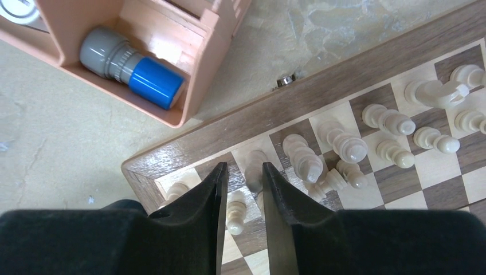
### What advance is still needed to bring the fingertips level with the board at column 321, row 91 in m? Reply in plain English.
To be level with the board at column 321, row 91, the gripper must still advance 0.053 m.

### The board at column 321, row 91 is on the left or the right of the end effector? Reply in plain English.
To bring the tool in line with the board at column 321, row 91, nudge it right.

